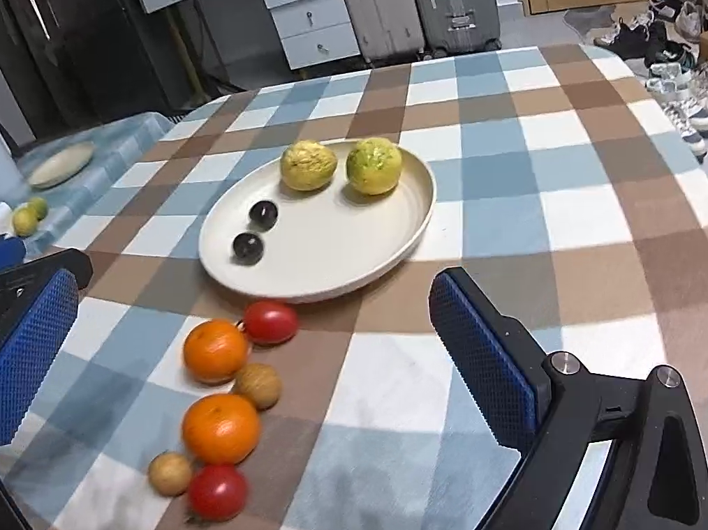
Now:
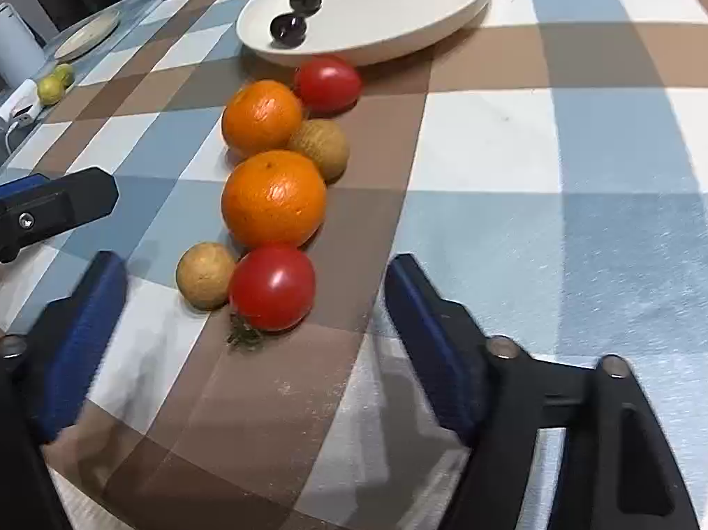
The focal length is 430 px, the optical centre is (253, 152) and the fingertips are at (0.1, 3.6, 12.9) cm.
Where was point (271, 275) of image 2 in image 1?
[215, 487]
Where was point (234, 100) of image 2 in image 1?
[193, 333]
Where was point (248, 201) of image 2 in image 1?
[201, 436]
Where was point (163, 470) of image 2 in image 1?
out of view
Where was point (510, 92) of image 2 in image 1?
[421, 337]
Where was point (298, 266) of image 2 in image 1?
[235, 482]
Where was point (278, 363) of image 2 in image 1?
out of view
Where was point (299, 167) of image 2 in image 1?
[240, 413]
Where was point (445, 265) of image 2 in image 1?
[344, 482]
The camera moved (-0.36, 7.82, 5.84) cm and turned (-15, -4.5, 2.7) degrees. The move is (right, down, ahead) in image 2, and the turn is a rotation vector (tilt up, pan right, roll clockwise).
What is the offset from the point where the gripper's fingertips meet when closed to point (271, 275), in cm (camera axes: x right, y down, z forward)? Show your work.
In image 1: (215, 487)
Lens distortion: too large to triangulate
Depth ≈ 14.2 cm
Right of the camera = (x − centre x) × depth / focal length = (271 − 253) × 14.2 / 430 = 0.6 cm
Down from the camera = (y − centre y) × depth / focal length = (275 − 152) × 14.2 / 430 = 4.1 cm
Offset = (right, down, depth) − fingertips = (0.6, 4.1, 14.2) − (0.1, 3.6, 12.9) = (0.5, 0.5, 1.3) cm
Would closing now pinch that exact spot? maybe
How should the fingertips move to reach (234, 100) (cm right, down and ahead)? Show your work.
In image 1: (193, 333)
Lens distortion: too large to triangulate
Depth ≈ 22.8 cm
Right of the camera = (x − centre x) × depth / focal length = (234 − 253) × 22.8 / 430 = -1.0 cm
Down from the camera = (y − centre y) × depth / focal length = (100 − 152) × 22.8 / 430 = -2.8 cm
Offset = (right, down, depth) − fingertips = (-1.0, -2.8, 22.8) − (0.1, 3.6, 12.9) = (-1.1, -6.4, 9.9) cm
Would closing now pinch that exact spot? no
